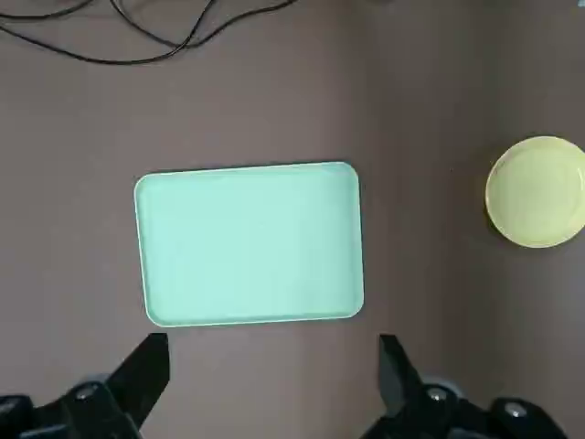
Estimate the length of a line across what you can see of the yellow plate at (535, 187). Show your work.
Actual span ≈ 18.4 cm
Edges: (535, 137), (535, 247)
Span in pixels = 247 - 137 = 110 px
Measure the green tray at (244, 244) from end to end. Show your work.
Actual span ≈ 38.6 cm
Edges: (139, 252), (360, 238)
Span in pixels = √((360 - 139)² + (252 - 238)²) = 221 px
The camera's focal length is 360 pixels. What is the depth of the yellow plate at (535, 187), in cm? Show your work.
Distance from the camera = focal length × actual span / span in pixels = 360 × 18.4 / 110 = 60.2 cm
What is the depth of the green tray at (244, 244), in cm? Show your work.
Distance from the camera = focal length × actual span / span in pixels = 360 × 38.6 / 221 = 62.9 cm
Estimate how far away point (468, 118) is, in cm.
59.3
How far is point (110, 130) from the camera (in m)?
0.603
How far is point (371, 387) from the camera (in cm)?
63.6
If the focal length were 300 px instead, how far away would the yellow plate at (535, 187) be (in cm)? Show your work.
Distance from the camera = focal length × actual span / span in pixels = 300 × 18.4 / 110 = 50.2 cm
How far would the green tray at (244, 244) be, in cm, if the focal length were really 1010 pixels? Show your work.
Distance from the camera = focal length × actual span / span in pixels = 1010 × 38.6 / 221 = 176.4 cm
